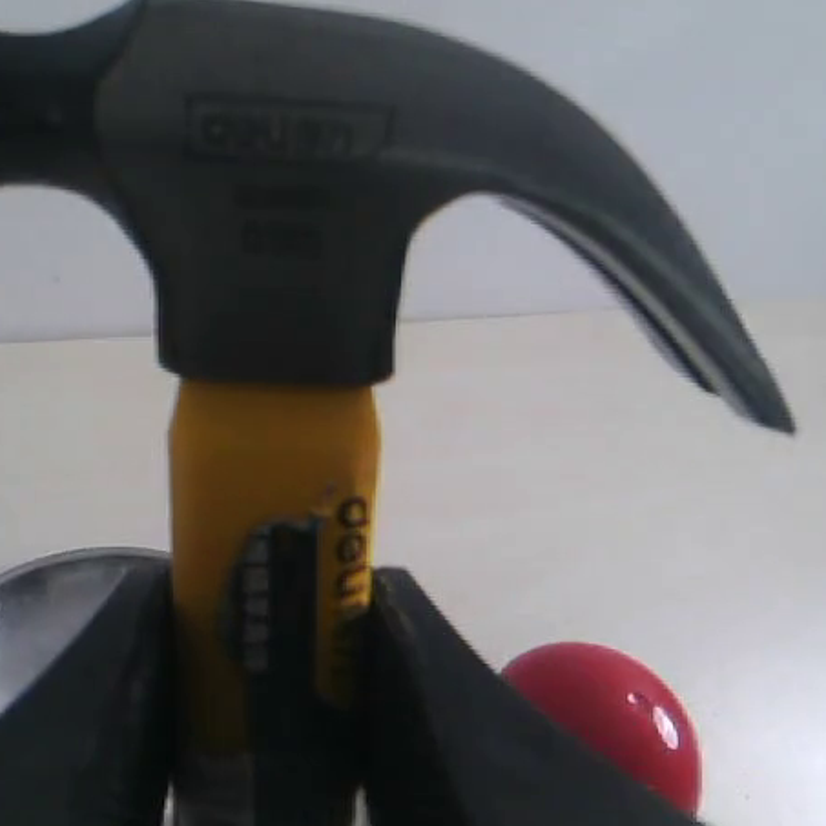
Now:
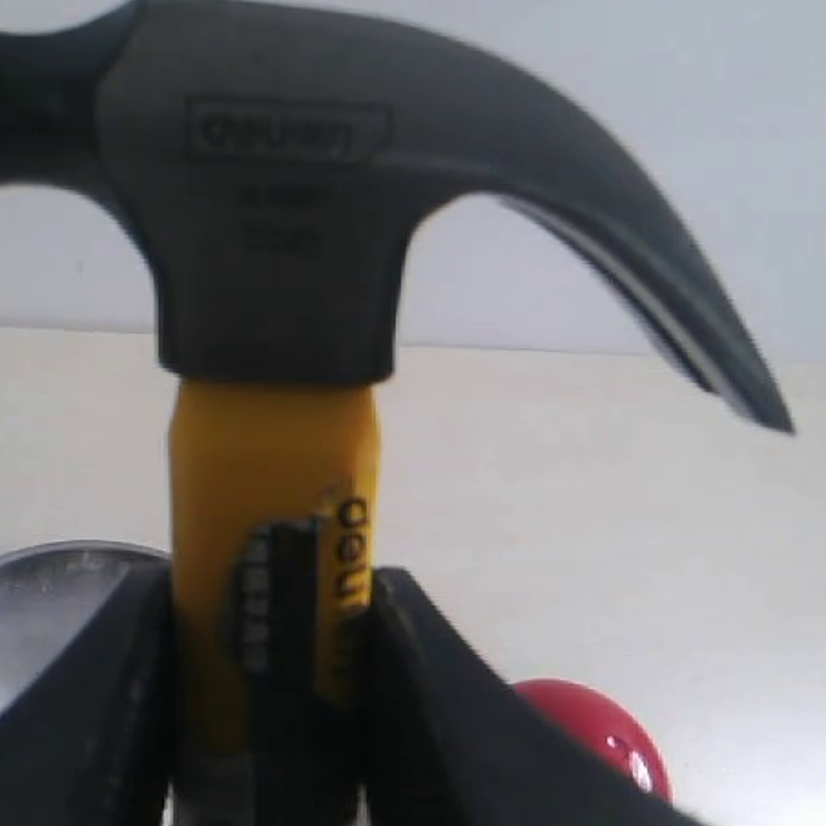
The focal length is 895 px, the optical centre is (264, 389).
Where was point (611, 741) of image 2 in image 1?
[632, 698]
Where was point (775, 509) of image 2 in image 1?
[788, 454]
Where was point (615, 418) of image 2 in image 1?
[617, 378]
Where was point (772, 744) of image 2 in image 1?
[801, 690]
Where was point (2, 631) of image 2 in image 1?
[14, 646]
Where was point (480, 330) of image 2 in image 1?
[472, 303]
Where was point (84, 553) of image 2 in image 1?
[90, 561]
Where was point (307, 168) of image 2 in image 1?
moved
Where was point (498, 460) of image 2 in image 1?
[502, 431]
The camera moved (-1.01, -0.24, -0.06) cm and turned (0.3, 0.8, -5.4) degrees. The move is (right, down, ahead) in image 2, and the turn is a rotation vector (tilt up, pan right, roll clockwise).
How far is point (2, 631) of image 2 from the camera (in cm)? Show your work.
Same point in image 1: (14, 646)
Lens distortion: small
With the camera's turn undone = (14, 646) rotated by (-0.3, -0.8, 5.4) degrees = (-23, 627)
Disparity in x = -23 - 2 = -25 px
Pixels from centre = -23 - 264 = -287 px
Depth = (focal length × move right - pixels from centre × move ahead) / disparity = (895 × (-1.01) - (-287) × (-0.06)) / (-25) = (-903.95 - 17.22) / (-25) = -921.17 / (-25) = 36.8 cm
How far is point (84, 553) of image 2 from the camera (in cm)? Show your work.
Same point in image 1: (90, 561)
Lens distortion: small
With the camera's turn undone = (90, 561) rotated by (-0.3, -0.8, 5.4) degrees = (61, 549)
Disparity in x = 61 - 84 = -23 px
Pixels from centre = 61 - 264 = -203 px
Depth = (focal length × move right - pixels from centre × move ahead) / disparity = (895 × (-1.01) - (-203) × (-0.06)) / (-23) = (-903.95 - 12.18) / (-23) = -916.13 / (-23) = 39.8 cm
